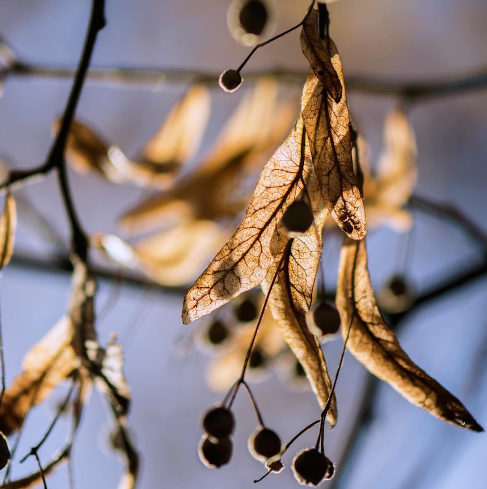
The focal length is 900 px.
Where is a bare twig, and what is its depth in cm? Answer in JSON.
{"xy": [50, 427], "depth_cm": 23.6}
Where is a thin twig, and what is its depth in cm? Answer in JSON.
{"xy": [258, 324], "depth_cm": 20.0}
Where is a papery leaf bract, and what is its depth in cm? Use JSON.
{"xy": [332, 140], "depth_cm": 19.9}
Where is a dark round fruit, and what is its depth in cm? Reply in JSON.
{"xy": [218, 422], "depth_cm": 22.6}
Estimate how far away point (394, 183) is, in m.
0.321
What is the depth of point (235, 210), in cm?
30.5
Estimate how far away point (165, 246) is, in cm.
32.2
